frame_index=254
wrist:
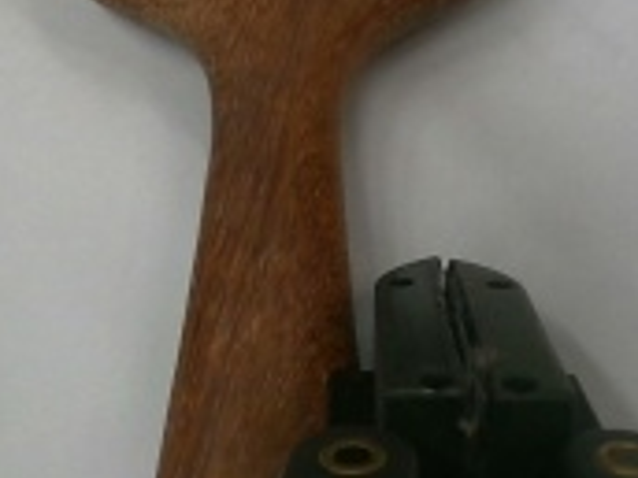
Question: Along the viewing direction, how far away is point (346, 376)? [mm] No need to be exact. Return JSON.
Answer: {"estimate_mm": 85}

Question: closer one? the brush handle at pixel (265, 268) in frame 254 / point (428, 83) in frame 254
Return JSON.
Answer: {"estimate": "brush handle at pixel (265, 268) in frame 254"}

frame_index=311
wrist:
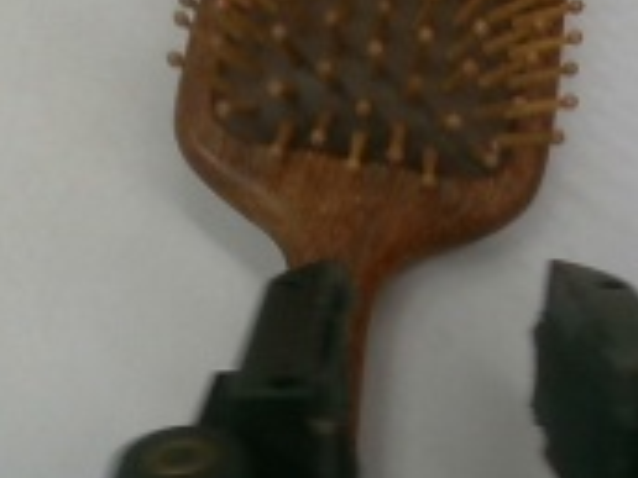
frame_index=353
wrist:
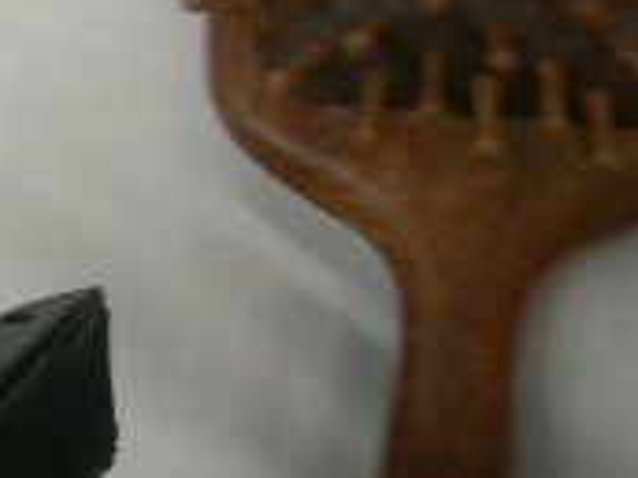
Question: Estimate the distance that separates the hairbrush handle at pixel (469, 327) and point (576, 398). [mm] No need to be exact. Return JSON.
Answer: {"estimate_mm": 25}

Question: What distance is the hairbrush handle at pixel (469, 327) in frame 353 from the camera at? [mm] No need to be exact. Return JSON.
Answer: {"estimate_mm": 113}

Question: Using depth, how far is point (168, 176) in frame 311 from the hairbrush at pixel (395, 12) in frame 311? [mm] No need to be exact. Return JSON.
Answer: {"estimate_mm": 61}

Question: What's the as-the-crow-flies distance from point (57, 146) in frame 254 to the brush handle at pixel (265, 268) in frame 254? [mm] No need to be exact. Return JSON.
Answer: {"estimate_mm": 51}

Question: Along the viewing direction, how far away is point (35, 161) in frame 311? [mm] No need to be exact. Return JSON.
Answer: {"estimate_mm": 185}

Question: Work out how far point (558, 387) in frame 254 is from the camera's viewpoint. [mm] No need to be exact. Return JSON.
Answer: {"estimate_mm": 73}

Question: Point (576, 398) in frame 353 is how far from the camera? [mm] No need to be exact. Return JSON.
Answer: {"estimate_mm": 123}

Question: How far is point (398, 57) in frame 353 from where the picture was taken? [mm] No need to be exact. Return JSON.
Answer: {"estimate_mm": 113}

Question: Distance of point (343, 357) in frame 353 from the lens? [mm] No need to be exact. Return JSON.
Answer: {"estimate_mm": 127}

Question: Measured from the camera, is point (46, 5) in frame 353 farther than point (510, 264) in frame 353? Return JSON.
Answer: {"estimate": true}

